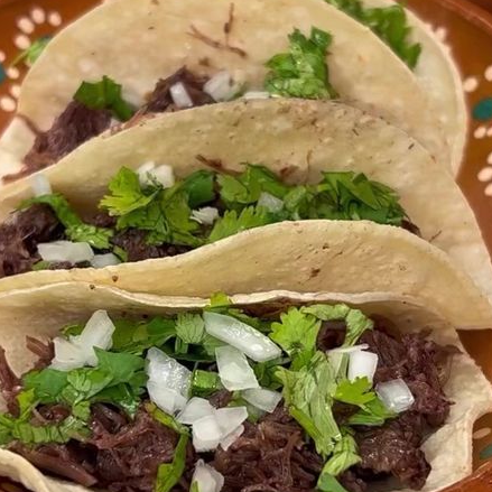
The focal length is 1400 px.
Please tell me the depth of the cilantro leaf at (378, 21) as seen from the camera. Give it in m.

It's 0.442 meters away.

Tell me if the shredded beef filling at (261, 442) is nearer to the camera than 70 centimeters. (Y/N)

Y

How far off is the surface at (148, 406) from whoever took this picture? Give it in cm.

Around 36.0 centimeters.

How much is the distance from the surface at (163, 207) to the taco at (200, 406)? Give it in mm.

Somewhere around 64 millimeters.

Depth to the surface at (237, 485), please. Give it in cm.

It's about 35.2 centimeters away.

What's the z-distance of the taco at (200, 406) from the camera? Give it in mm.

Close to 359 millimeters.

